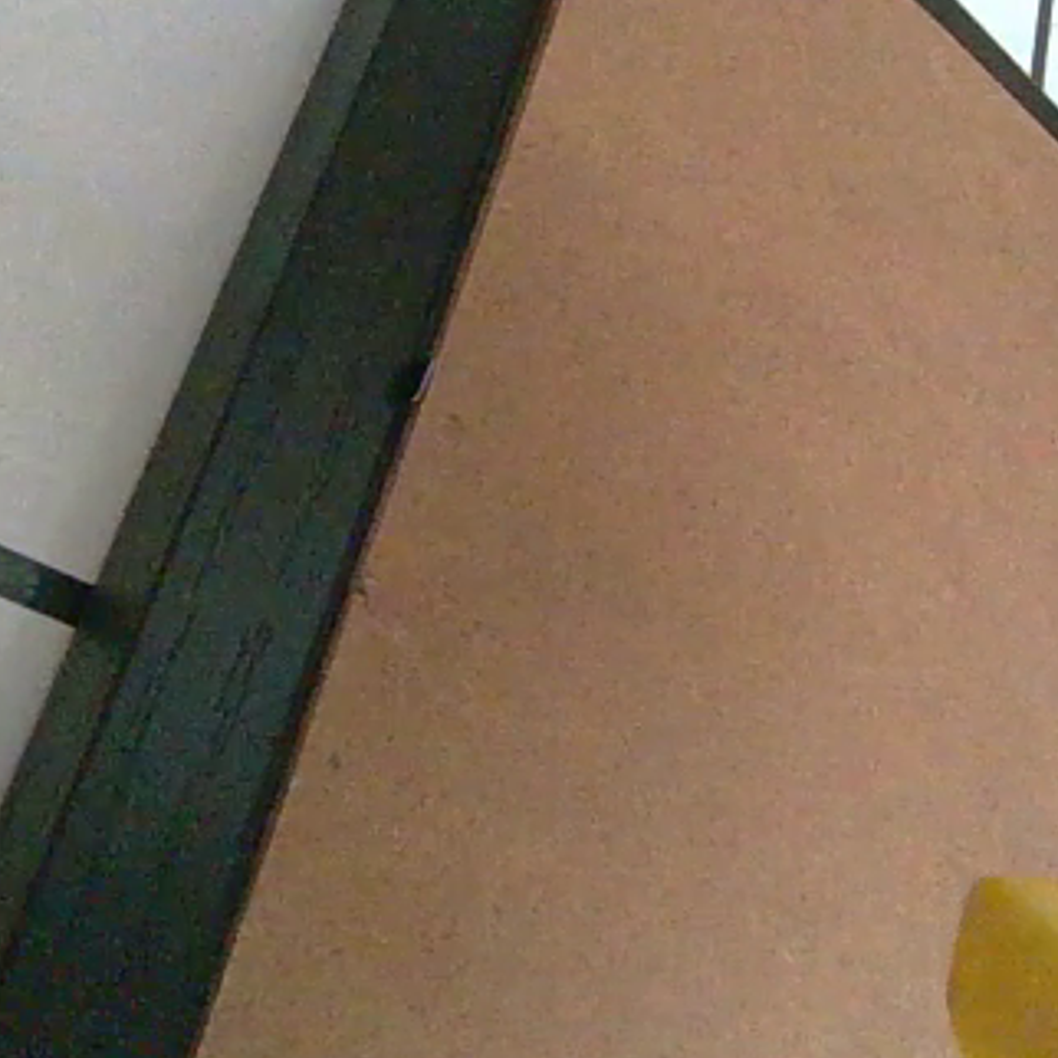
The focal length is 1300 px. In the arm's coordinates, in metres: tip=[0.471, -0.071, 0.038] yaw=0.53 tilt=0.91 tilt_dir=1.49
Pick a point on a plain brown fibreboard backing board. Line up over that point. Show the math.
Plain brown fibreboard backing board: pixel (862, 540)
Going straight down, the gripper lands at: (290, 915)
Error right in the picture ≈ 0.083 m
Error up in the picture ≈ 0.042 m
Picture right, in the arm's axes = (cos(yaw), sin(yaw)) = (cos(0.53), sin(0.53)) = (0.863, 0.506)
Picture up, in the arm's axes = (-sin(yaw), cos(yaw)) = (-0.506, 0.863)
Move = error right × picture right + error up × picture up = 0.083 × (0.863, 0.506) + 0.042 × (-0.506, 0.863) = (0.050, 0.078) m
Goal = tip + move = (0.471, -0.071) + (0.050, 0.078) = (0.521, 0.007) m
Length of the move = √(0.050² + 0.078²) = 0.093 m
Lined up before the move (within 0.02 m)? 0.093 ≥ 0.02, so no
